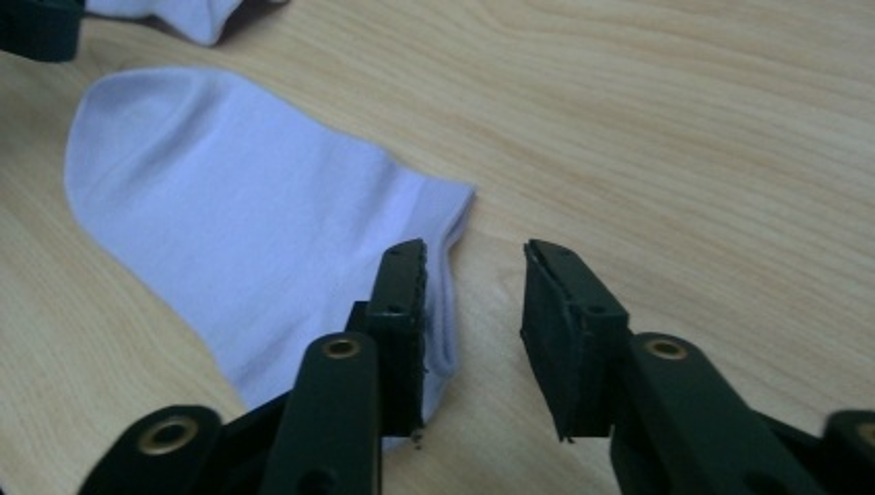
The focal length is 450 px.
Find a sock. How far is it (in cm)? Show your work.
Location: (250, 207)
Opposite edges: (212, 352), (321, 125)
Apparent size = sqrt((321 - 212)^2 + (352 - 125)^2) = 252 px
True size: about 8.7 cm
Distance from the camera = focal length * true size / apparent size = 450 * 8.7 / 252 = 15.5 cm
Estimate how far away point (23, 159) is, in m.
0.182
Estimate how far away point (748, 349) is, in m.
0.117
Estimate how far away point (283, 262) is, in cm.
14.5
